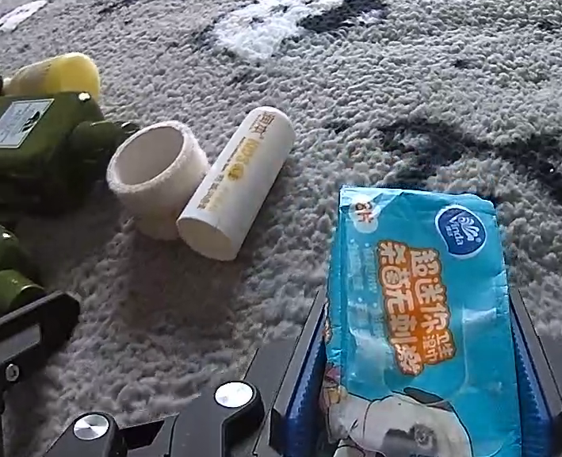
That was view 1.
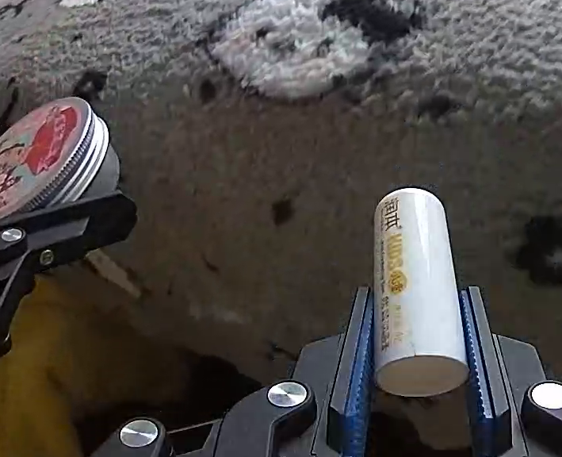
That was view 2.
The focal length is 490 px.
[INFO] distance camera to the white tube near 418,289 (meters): 0.103
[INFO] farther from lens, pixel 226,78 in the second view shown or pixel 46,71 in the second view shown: pixel 46,71 in the second view shown
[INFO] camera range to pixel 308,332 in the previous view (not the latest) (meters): 0.103
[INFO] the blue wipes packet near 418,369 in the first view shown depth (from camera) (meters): 0.093
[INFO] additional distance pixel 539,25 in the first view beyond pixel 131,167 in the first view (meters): 0.043
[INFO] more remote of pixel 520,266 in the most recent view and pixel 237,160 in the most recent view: pixel 237,160 in the most recent view
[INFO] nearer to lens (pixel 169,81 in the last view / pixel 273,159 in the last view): pixel 273,159 in the last view
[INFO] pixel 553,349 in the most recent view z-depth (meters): 0.155
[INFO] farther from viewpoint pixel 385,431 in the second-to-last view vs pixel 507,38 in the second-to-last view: pixel 507,38 in the second-to-last view
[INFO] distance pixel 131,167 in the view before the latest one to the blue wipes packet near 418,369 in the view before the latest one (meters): 0.114
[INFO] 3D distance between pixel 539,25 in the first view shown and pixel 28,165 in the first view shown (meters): 0.242
